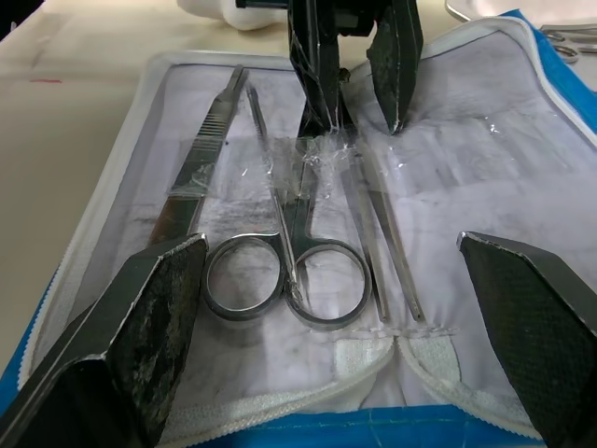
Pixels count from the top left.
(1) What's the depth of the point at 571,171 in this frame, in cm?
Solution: 11.8
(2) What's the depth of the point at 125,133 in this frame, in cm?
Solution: 12.4
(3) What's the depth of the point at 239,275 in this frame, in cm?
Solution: 10.0
